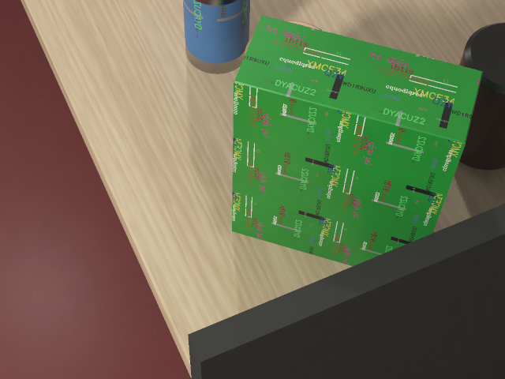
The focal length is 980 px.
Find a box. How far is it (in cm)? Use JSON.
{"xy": [343, 141], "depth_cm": 64.3}
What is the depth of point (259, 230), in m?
0.777
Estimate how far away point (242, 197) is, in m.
0.742
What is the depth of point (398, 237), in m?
0.720
